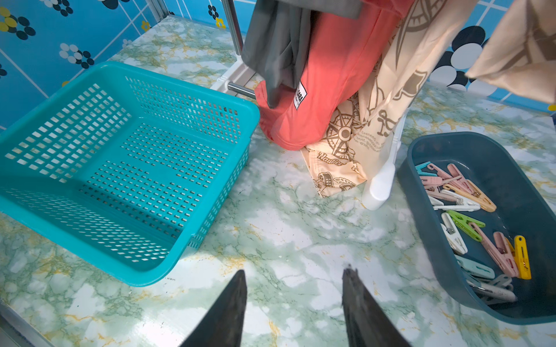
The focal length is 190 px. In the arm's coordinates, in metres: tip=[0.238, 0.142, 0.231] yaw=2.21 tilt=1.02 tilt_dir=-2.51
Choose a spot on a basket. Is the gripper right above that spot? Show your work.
Basket: at (124, 158)
Where the gripper would land: (287, 292)
Gap right in the image ≈ -0.327 m
Gap up in the image ≈ 0.213 m
Image right, in the arm's axes = (cos(yaw), sin(yaw)) = (cos(2.21), sin(2.21)) = (-0.597, 0.803)
Image up, in the arm's axes = (-sin(yaw), cos(yaw)) = (-0.803, -0.597)
Move = gap right · image right + gap up · image up = -0.327 · (-0.597, 0.803) + 0.213 · (-0.803, -0.597) = (0.024, -0.390) m
Goal = tip + move = (0.238, 0.142) + (0.024, -0.390) = (0.262, -0.248) m
Distance to move = √(0.024² + (-0.390)²) = 0.391 m
Lined up (within 0.02 m)? 0.391 ≥ 0.02, so no
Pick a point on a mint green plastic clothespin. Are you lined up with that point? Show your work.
Mint green plastic clothespin: at (460, 219)
Where the gripper would land: (287, 292)
Gap right in the image ≈ 0.281 m
Gap up in the image ≈ 0.096 m
Image right, in the arm's axes = (cos(yaw), sin(yaw)) = (cos(2.21), sin(2.21)) = (-0.597, 0.803)
Image up, in the arm's axes = (-sin(yaw), cos(yaw)) = (-0.803, -0.597)
Move = gap right · image right + gap up · image up = 0.281 · (-0.597, 0.803) + 0.096 · (-0.803, -0.597) = (-0.245, 0.168) m
Goal = tip + move = (0.238, 0.142) + (-0.245, 0.168) = (-0.007, 0.310) m
Distance to move = √((-0.245)² + 0.168²) = 0.297 m
Lined up (within 0.02 m)? 0.297 ≥ 0.02, so no
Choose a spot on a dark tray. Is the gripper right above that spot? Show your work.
Dark tray: at (512, 184)
Where the gripper would land: (287, 292)
Gap right in the image ≈ 0.357 m
Gap up in the image ≈ 0.138 m
Image right, in the arm's axes = (cos(yaw), sin(yaw)) = (cos(2.21), sin(2.21)) = (-0.597, 0.803)
Image up, in the arm's axes = (-sin(yaw), cos(yaw)) = (-0.803, -0.597)
Move = gap right · image right + gap up · image up = 0.357 · (-0.597, 0.803) + 0.138 · (-0.803, -0.597) = (-0.324, 0.204) m
Goal = tip + move = (0.238, 0.142) + (-0.324, 0.204) = (-0.086, 0.346) m
Distance to move = √((-0.324)² + 0.204²) = 0.383 m
Lined up (within 0.02 m)? 0.383 ≥ 0.02, so no
